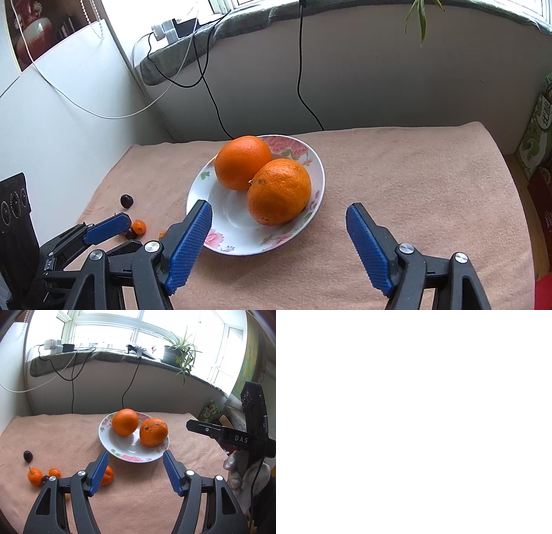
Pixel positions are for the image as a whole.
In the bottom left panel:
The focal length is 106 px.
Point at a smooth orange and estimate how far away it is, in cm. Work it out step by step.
Pixel: (124, 422)
Edges: (117, 433), (133, 410)
Span in pixels = √((133 − 117)² + (433 − 410)²) = 28 px
Real span ≈ 7.0 cm
Depth = focal length × real span ÷ span in pixels = 106 × 7.0 ÷ 28 = 26.5 cm
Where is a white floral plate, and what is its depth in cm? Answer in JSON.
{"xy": [120, 448], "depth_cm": 24.3}
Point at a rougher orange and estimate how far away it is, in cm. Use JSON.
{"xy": [153, 432], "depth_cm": 23.3}
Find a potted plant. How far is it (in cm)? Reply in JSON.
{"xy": [179, 355], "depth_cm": 42.6}
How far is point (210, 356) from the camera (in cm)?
122.1
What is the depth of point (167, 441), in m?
0.262
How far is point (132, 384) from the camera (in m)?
0.453
